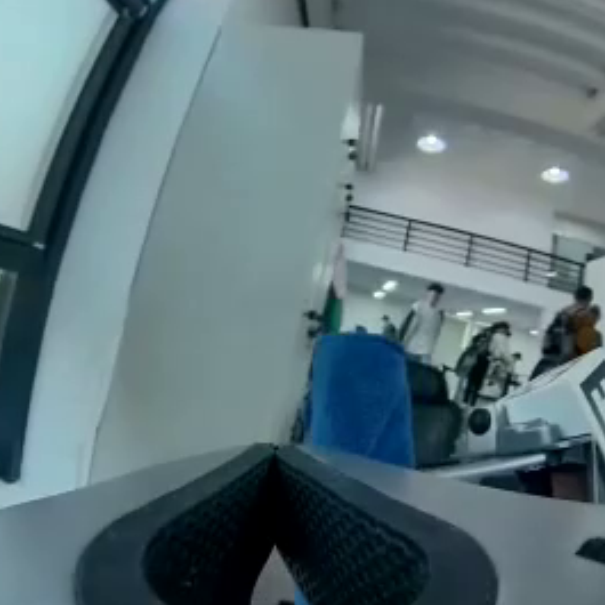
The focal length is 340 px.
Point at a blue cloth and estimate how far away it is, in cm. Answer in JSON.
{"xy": [357, 391], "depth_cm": 13.1}
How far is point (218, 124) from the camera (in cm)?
84.4
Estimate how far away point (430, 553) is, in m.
0.050
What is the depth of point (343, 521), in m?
0.072
